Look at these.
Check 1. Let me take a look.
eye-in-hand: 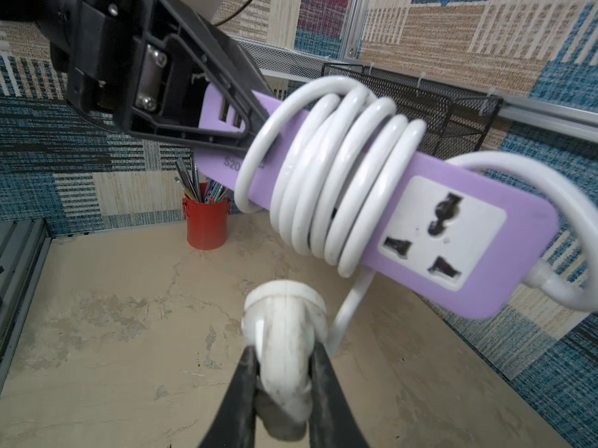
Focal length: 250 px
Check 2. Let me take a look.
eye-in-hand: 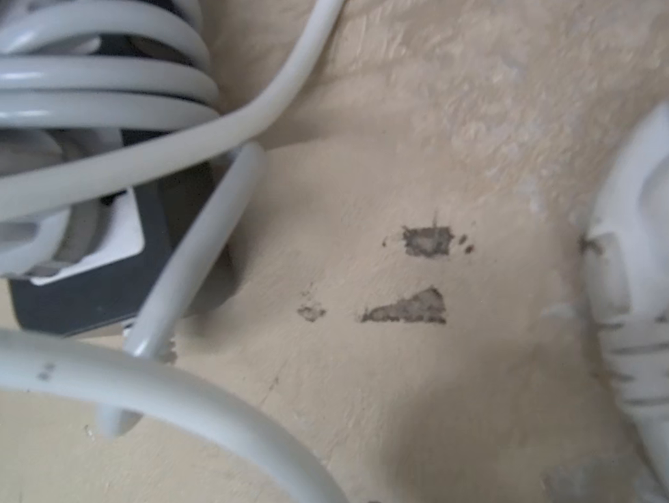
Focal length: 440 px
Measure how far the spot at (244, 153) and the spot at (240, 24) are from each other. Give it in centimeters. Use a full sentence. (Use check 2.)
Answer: distance from the spot at (244, 153) to the spot at (240, 24) is roughly 7.1 centimetres
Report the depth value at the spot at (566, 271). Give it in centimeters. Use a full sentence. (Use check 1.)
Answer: The depth at the spot at (566, 271) is 41.1 centimetres.
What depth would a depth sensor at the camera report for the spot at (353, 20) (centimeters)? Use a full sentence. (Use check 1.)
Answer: The depth of the spot at (353, 20) is 64.7 centimetres.
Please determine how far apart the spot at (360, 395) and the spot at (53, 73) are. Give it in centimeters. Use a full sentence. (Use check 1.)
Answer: As the crow flies, the spot at (360, 395) to the spot at (53, 73) is 74.4 centimetres.
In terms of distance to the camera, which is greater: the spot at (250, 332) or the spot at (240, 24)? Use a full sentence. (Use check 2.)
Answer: Of the spot at (250, 332) and the spot at (240, 24), the one with the larger depth is the spot at (240, 24).
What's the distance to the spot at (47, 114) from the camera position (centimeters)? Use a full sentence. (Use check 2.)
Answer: From the lens, the spot at (47, 114) is about 9.8 centimetres away.
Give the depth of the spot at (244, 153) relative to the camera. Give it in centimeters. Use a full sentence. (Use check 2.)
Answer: In camera coordinates, the spot at (244, 153) has a depth of 11.1 centimetres.
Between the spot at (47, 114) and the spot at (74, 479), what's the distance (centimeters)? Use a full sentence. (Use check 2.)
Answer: A straight line from the spot at (47, 114) to the spot at (74, 479) would be 12.6 centimetres long.
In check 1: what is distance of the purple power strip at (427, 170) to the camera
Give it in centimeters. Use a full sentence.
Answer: Along the camera's viewing axis, the purple power strip at (427, 170) is 10.4 centimetres out.
